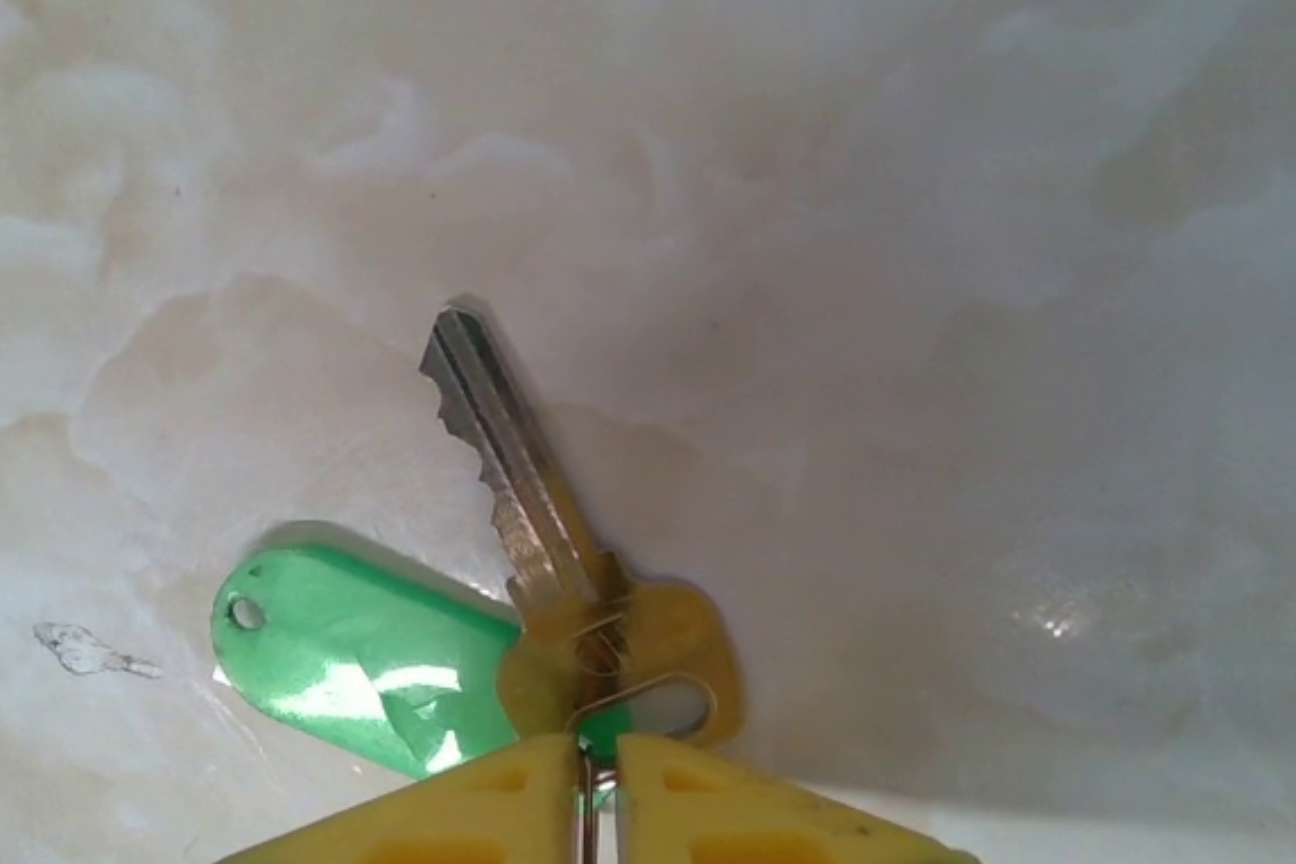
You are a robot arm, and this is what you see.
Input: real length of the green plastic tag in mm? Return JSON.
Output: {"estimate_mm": 34}
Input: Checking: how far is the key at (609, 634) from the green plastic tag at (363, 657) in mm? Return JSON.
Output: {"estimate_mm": 28}
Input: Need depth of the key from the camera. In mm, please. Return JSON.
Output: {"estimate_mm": 93}
